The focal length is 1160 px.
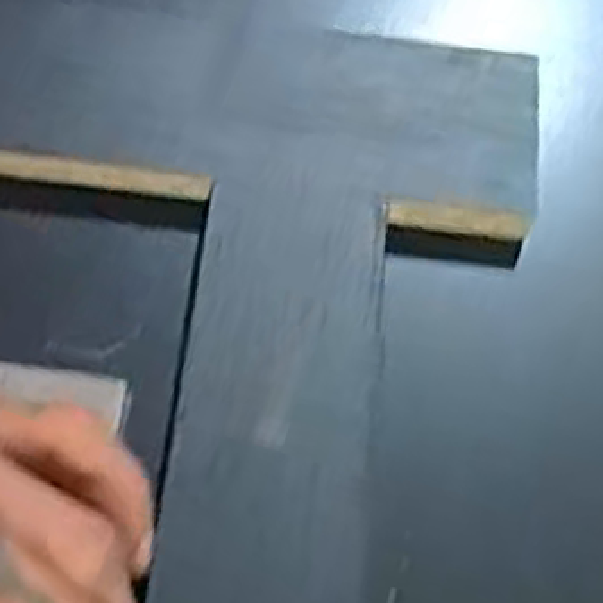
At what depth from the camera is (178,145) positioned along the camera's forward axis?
33.2cm

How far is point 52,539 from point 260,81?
145mm

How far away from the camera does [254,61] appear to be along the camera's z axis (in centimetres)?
34.0

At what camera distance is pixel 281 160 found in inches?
13.03

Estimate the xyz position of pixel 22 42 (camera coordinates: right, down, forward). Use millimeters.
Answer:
(-85, -78, 342)

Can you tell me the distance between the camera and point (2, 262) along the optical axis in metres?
0.351

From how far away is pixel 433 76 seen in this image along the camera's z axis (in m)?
0.339

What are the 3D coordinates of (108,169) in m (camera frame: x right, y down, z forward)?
(-0.056, -0.038, 0.333)

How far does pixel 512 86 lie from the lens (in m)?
0.338

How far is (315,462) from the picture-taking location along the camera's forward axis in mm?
389

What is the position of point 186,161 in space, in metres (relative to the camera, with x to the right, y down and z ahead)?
(-0.033, -0.040, 0.332)

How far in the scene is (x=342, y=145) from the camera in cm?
33.2

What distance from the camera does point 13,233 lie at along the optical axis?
13.58 inches
